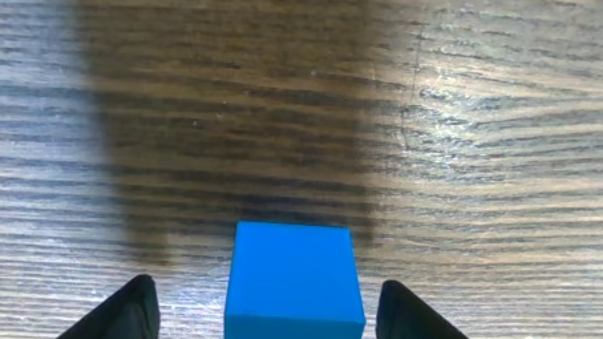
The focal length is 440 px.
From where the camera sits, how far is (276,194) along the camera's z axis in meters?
0.095

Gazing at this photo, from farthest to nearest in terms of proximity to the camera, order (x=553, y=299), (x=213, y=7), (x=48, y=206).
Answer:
1. (x=553, y=299)
2. (x=48, y=206)
3. (x=213, y=7)

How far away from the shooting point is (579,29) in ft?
0.268

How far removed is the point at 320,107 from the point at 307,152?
1.0cm

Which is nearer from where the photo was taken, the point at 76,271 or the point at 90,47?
the point at 90,47

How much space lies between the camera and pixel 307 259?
0.089m

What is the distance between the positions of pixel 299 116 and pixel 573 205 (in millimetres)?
65

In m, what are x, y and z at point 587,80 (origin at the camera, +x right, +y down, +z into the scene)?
(0.054, -0.017, 0.086)

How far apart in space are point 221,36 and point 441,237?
67 millimetres

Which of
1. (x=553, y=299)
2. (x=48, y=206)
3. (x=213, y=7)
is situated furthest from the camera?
(x=553, y=299)

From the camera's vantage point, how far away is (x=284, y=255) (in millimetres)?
90

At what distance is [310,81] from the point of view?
0.270 ft

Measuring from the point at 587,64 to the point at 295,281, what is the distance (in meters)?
0.068

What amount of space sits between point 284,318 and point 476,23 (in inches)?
2.45

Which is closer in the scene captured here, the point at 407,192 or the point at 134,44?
the point at 134,44

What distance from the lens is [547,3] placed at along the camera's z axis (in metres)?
0.079

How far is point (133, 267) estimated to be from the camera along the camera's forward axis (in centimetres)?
10.5

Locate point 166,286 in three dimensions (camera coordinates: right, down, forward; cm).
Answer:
(-3.5, 3.0, 10.9)

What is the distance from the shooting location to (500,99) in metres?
0.086

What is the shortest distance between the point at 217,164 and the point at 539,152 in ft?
0.219

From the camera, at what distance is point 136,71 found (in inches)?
3.13

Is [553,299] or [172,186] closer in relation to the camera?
[172,186]

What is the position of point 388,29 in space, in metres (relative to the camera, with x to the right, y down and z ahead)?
(0.015, -0.025, 0.079)
